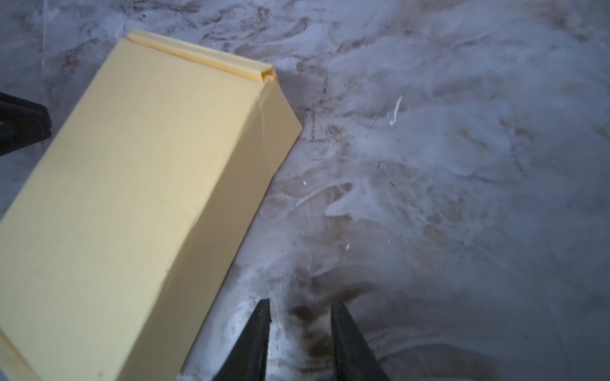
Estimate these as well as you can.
what is distance of the surface at (233, 90) to the camera
A. 9.7 cm B. 13.9 cm C. 19.8 cm D. 28.3 cm
A. 9.7 cm
Which one is more distant from the lens: the surface at (284, 267) or the surface at (362, 14)?
A. the surface at (362, 14) B. the surface at (284, 267)
A. the surface at (362, 14)
Need to know the nearer one: the surface at (228, 335) or the surface at (90, 263).
A. the surface at (90, 263) B. the surface at (228, 335)
A. the surface at (90, 263)
Is the gap between the camera and the surface at (443, 227) smaller than 24 cm?
A. Yes B. No
A. Yes
How far is the surface at (233, 190) from where the picture was taken?
A. 5.0 cm B. 9.9 cm C. 2.5 cm
B. 9.9 cm
Let me check the distance from the surface at (284, 267) to the surface at (362, 14).
A. 74.3 cm B. 44.5 cm C. 26.6 cm D. 15.9 cm
D. 15.9 cm
What distance is there between the surface at (443, 227) and the surface at (233, 190)?
A. 5.0 cm B. 10.3 cm
B. 10.3 cm
